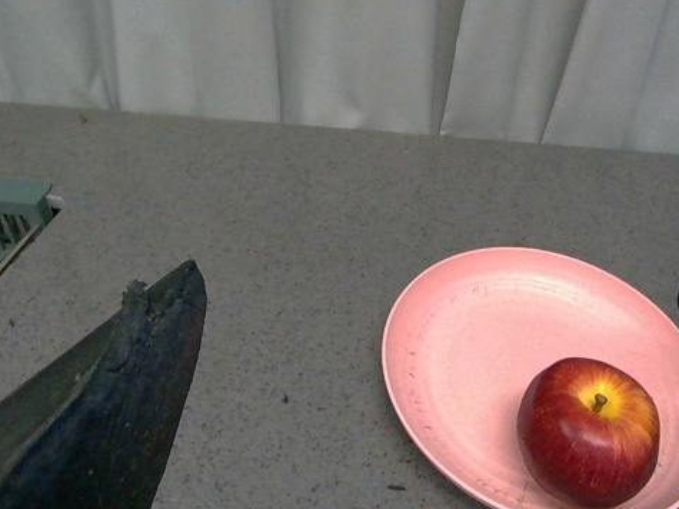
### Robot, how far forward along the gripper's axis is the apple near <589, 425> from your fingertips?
approx. 0.117 m

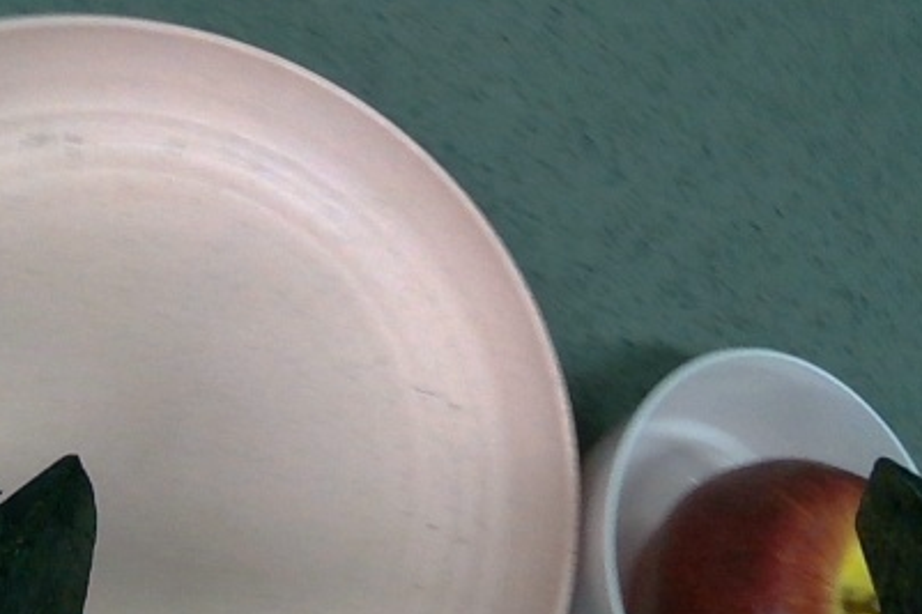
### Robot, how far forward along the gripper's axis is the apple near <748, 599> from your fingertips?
approx. 0.077 m

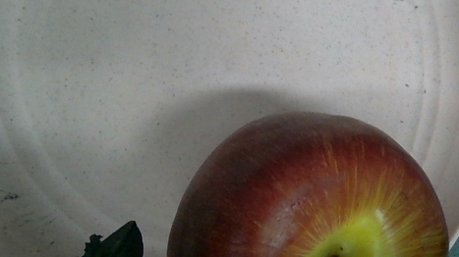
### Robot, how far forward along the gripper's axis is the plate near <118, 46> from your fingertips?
approx. 0.065 m

